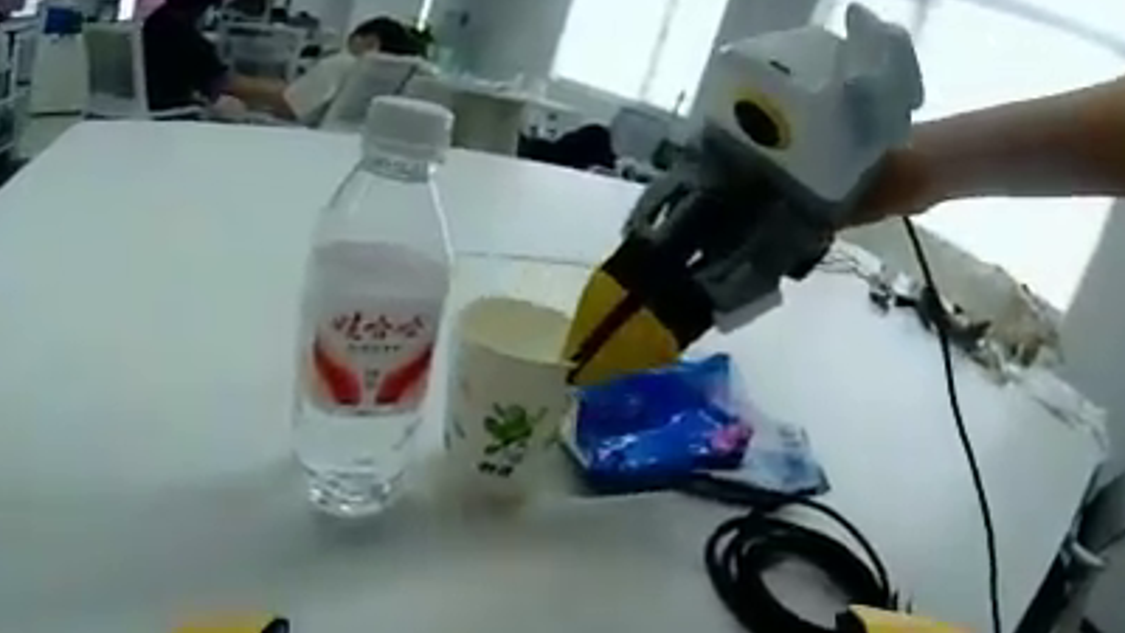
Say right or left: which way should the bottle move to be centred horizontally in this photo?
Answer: Right
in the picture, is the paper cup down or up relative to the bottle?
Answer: Down
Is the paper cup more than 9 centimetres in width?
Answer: No
